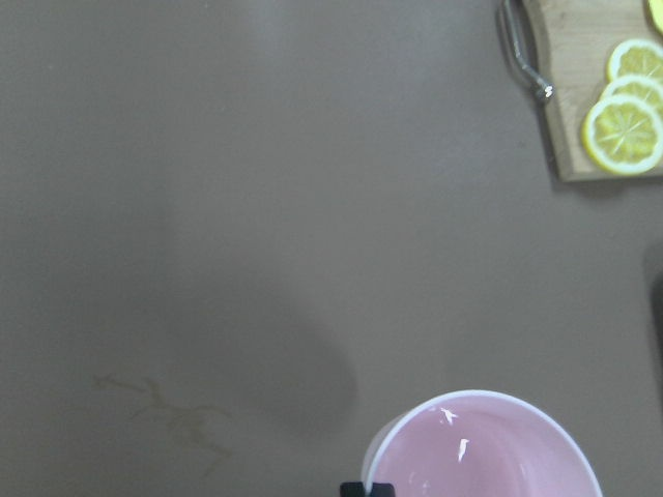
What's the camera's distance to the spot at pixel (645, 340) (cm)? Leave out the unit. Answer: 32.9
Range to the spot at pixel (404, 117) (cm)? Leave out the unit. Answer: 34.7
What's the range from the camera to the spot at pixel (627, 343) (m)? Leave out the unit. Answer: 0.327
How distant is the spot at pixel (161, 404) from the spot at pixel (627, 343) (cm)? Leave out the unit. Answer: 30.6
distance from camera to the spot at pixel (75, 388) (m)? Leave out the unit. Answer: 0.281
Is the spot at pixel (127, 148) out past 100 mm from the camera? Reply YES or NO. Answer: YES
